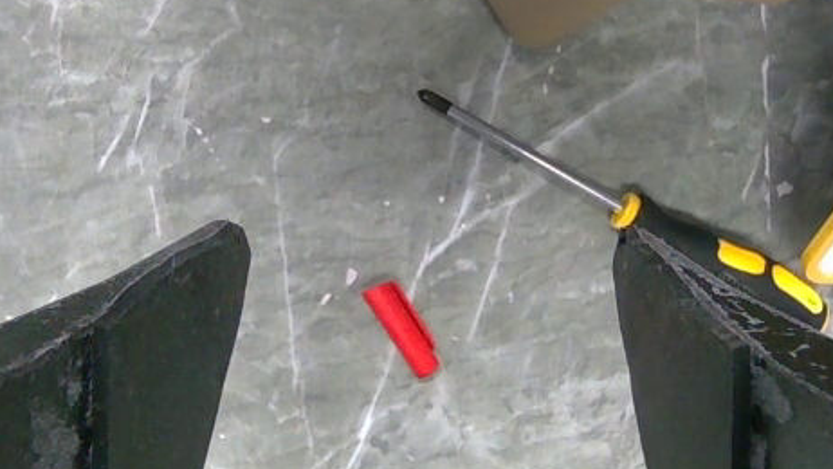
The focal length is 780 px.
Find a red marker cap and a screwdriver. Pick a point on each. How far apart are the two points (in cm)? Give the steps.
Red marker cap: pixel (390, 303), depth ≈ 30.9 cm
Screwdriver: pixel (718, 249), depth ≈ 32.9 cm
Offset across the image ≈ 13.8 cm
Depth offset = 32.9 - 30.9 = 2.0 cm
Distance = sqrt(offset across the image^2 + depth offset^2) = sqrt(13.8^2 + 2.0^2) = 13.9 cm
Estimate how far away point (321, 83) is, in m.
0.322
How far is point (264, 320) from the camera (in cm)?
30.6
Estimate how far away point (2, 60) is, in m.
0.295
